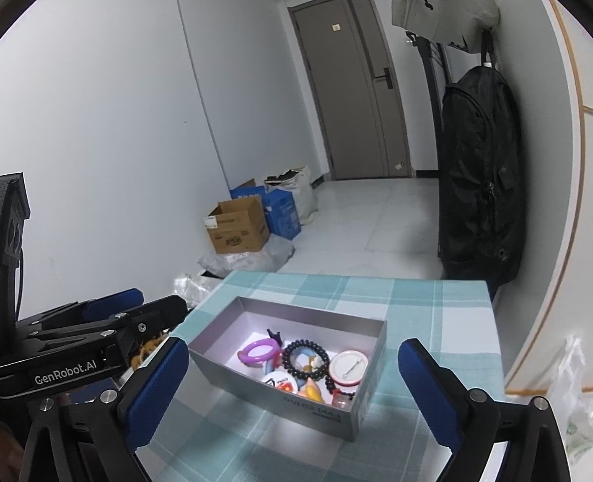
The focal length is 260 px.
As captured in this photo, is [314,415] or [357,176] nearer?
[314,415]

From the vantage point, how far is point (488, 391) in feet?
0.520

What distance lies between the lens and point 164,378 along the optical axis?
0.236ft

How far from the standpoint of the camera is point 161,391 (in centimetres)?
6.8

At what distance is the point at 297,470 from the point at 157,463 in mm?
145

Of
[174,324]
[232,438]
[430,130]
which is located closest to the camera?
[174,324]

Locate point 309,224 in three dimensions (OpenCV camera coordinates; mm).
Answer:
(87, -108, 1731)

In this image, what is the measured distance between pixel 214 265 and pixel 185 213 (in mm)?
299

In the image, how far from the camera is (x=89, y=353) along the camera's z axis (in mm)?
76

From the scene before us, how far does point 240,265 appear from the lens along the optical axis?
116.1 centimetres

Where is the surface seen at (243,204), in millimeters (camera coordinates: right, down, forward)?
(-269, -190, 1298)

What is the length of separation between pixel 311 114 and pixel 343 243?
1.620 metres

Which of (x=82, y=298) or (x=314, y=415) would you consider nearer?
(x=314, y=415)

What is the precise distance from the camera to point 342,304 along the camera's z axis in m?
0.342

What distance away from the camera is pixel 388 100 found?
79.26 inches

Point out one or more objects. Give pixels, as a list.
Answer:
- black bead bracelet [304,358]
- plastic bag [580,398]

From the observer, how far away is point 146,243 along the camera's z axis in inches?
39.90

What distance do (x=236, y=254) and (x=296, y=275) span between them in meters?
0.862
